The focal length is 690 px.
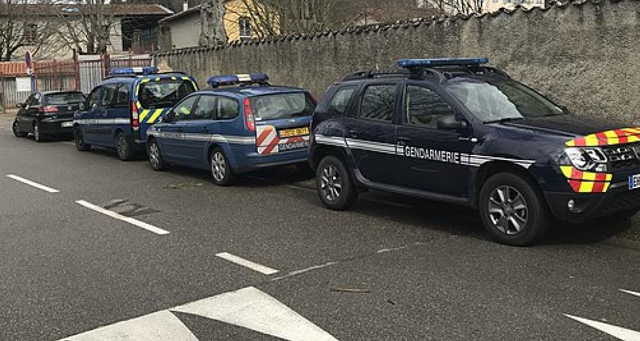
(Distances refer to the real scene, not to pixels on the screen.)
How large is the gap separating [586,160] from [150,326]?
3.76 m

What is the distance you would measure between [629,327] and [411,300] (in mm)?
1436

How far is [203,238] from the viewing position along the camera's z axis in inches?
278

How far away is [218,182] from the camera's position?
10443 millimetres

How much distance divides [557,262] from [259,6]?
1853 centimetres

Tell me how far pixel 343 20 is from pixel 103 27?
58.4 ft

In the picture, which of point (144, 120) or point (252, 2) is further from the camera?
point (252, 2)

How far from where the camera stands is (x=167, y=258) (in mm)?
6342

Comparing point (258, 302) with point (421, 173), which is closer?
point (258, 302)

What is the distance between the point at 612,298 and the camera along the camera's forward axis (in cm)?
484

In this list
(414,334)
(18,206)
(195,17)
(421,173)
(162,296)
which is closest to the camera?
(414,334)

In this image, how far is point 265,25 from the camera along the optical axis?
2267 centimetres

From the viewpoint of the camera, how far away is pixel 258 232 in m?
7.28

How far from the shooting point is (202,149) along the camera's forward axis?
10.8m

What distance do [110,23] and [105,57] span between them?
1328 centimetres

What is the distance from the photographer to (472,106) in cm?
677

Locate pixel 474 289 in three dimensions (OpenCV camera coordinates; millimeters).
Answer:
(1153, 889, 5123)

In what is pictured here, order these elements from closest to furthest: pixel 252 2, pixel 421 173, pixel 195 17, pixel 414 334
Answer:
pixel 414 334
pixel 421 173
pixel 252 2
pixel 195 17

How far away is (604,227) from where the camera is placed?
22.5ft

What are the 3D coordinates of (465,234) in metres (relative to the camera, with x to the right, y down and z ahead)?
(1.46, 0.64, 6.86)

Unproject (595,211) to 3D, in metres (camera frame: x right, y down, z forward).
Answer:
(2.37, 0.36, 5.90)

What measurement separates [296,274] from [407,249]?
122 cm
